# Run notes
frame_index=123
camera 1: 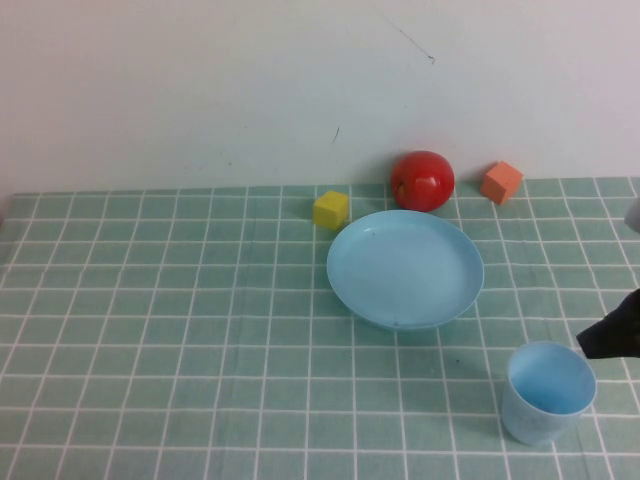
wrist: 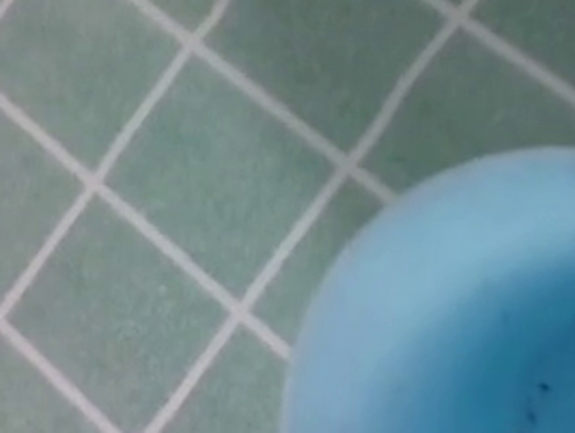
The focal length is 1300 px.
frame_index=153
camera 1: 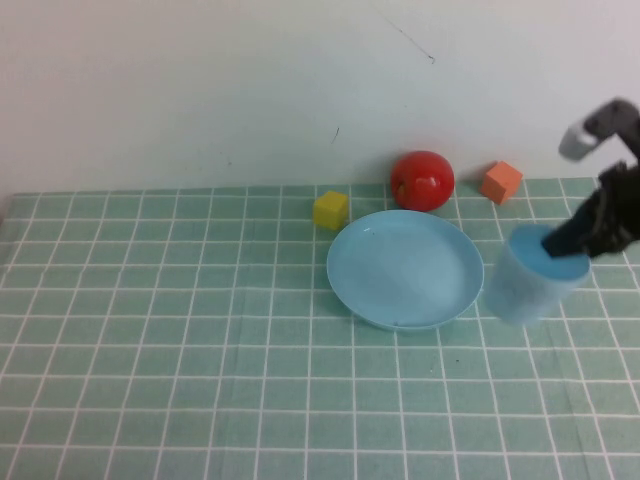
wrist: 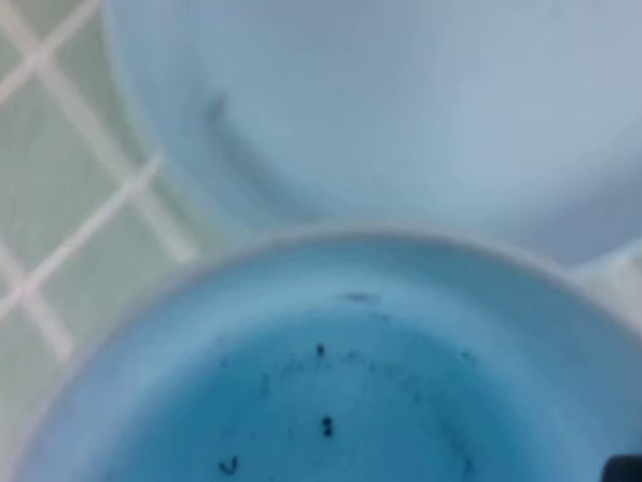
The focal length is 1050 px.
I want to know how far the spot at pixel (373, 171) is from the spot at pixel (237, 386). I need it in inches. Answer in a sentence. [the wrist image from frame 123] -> That's roughly 2.3 inches.
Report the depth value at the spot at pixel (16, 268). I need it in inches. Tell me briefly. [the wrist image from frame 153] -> Roughly 11.9 inches from the viewpoint.
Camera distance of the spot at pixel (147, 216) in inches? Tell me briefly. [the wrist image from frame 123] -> 12.2 inches, roughly.
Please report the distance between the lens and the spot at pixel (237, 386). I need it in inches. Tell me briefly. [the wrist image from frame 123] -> 11.6 inches, roughly.
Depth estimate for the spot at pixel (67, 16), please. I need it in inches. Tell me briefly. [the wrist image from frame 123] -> 12.8 inches or so.
